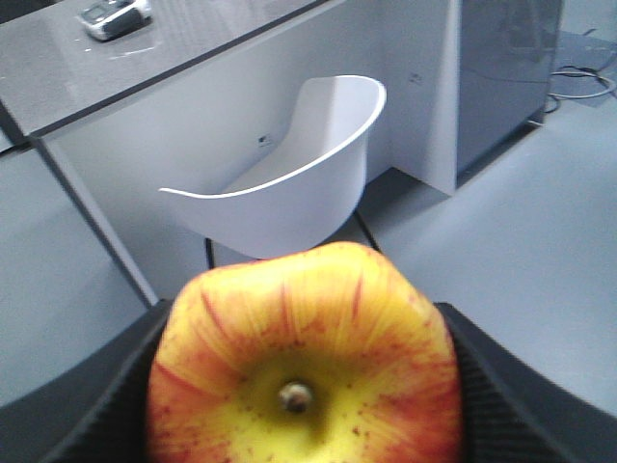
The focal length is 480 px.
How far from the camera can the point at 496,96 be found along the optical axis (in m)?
1.790

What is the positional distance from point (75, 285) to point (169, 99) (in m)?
1.013

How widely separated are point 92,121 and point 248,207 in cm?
32.8

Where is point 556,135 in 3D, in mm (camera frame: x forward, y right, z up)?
(2035, 1057, 345)

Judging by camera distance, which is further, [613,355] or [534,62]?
[534,62]

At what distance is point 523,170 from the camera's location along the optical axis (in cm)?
191.2

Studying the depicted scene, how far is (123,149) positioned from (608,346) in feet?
4.573

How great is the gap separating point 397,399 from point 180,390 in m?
0.041

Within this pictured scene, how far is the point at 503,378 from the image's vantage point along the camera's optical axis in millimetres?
82

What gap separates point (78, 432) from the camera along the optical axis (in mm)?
68

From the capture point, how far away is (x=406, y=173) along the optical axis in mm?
2053

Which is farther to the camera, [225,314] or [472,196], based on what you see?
[472,196]

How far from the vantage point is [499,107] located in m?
1.851

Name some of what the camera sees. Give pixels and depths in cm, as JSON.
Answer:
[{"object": "white chair", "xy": [289, 182], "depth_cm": 90.1}, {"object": "grey tabletop", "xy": [193, 58], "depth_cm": 95.9}]

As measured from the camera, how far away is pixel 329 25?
1512mm

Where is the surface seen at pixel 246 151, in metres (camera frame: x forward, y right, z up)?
(1.511, -0.194, 0.206)

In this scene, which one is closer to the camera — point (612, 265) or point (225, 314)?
point (225, 314)

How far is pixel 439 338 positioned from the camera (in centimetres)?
9.4
